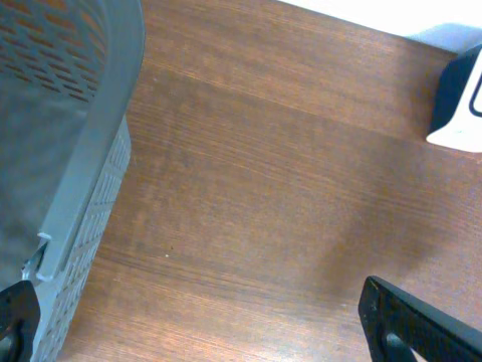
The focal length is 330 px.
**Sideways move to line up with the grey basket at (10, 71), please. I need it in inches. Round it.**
left: 9

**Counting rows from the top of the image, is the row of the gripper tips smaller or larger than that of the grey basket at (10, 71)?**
larger

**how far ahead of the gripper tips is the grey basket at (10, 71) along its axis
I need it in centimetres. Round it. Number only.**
34

